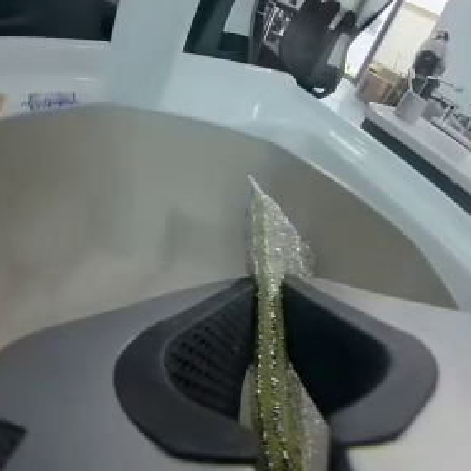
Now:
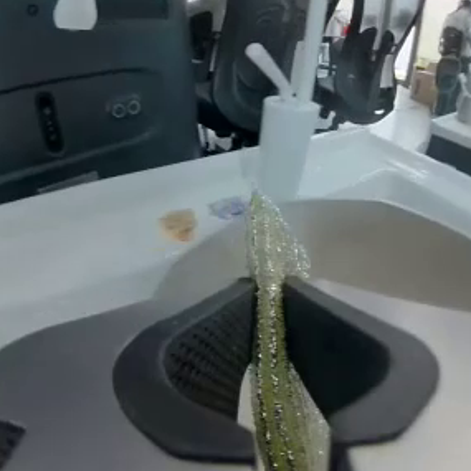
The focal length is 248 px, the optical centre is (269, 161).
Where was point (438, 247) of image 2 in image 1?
[336, 225]
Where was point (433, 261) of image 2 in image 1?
[324, 245]
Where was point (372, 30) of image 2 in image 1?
[335, 4]
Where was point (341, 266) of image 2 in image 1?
[187, 224]
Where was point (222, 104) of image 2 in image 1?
hidden
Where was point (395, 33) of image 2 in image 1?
[358, 16]
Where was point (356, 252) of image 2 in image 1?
[214, 207]
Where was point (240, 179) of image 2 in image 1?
[86, 75]
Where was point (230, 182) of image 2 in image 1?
[71, 76]
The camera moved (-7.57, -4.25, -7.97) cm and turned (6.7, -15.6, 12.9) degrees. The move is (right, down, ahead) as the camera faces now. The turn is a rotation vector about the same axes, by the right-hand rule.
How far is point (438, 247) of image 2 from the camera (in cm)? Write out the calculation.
In image 1: (336, 225)
Lens distortion: too large to triangulate
Depth ≈ 21.4 cm
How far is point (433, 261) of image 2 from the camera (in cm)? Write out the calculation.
In image 1: (324, 245)
Lens distortion: too large to triangulate
Depth ≈ 21.4 cm
